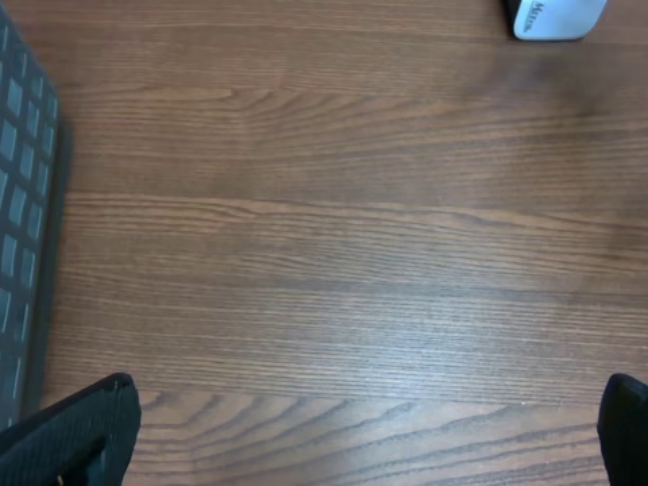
**Of the spot at column 585, row 455 and the spot at column 608, row 30, which lies nearer to the camera?**
the spot at column 585, row 455

**Check whether the distance from the camera to the spot at column 151, row 456 is below 10 centimeters.**
no

**Which one is less deep in the scene, the spot at column 456, row 122 or the spot at column 624, row 436?**
the spot at column 624, row 436

**Estimate the distance that separates the spot at column 456, row 122 and the spot at column 585, row 455.**
about 30.1 centimeters

**Is it the case that the spot at column 182, row 307 is closer to the camera than the spot at column 355, row 34?**
yes

